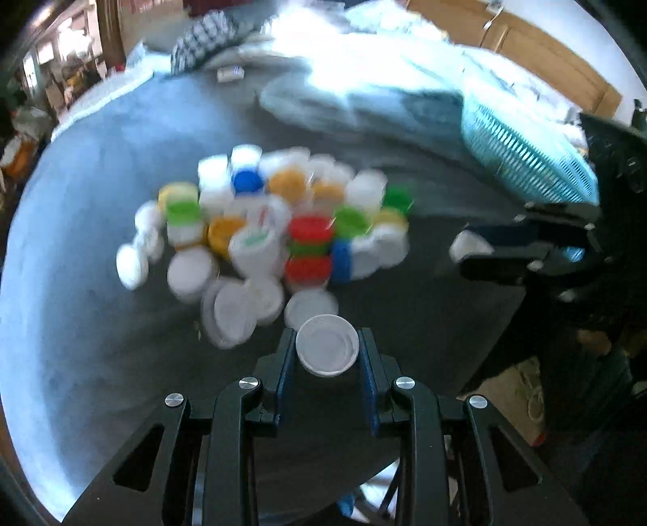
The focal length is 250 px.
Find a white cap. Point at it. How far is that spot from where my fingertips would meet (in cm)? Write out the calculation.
Where the fingertips would meet: pixel (323, 338), depth ≈ 13.1 cm
White cap: pixel (326, 350), depth ≈ 11.2 cm
Ahead = object depth - fingertip depth = 11.2 - 13.1 = -1.9 cm
Right of the fingertips ≈ 0.1 cm
Down from the fingertips ≈ 0.1 cm
Straight-line distance = √(ahead² + right² + down²) = √((-1.9)² + 0.1² + 0.1²) = 1.9 cm
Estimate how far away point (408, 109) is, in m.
0.367
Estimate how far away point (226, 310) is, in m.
0.130
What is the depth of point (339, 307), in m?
0.154
